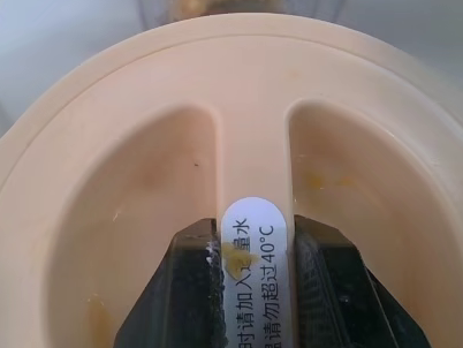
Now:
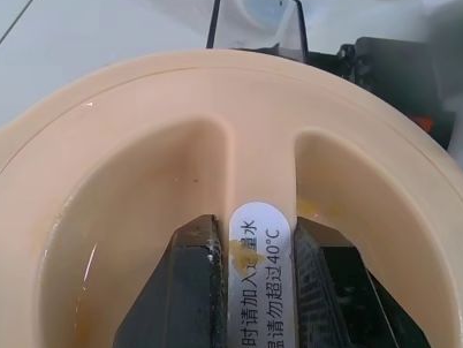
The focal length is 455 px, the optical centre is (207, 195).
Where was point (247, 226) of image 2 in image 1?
moved
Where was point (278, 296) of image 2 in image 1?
moved
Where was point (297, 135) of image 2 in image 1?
moved
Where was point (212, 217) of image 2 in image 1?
moved
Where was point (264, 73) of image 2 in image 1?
moved
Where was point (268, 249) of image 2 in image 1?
moved
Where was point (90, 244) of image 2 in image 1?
moved
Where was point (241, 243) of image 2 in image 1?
moved
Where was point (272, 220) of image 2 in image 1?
moved
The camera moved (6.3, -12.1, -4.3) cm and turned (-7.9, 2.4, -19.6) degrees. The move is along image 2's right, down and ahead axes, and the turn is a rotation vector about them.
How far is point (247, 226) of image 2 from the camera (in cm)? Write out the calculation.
Same point in image 1: it moved, so can't triangulate
Estimated depth ≈ 9.4 cm
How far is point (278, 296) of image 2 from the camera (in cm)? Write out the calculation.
Same point in image 1: it moved, so can't triangulate
Estimated depth ≈ 8.4 cm
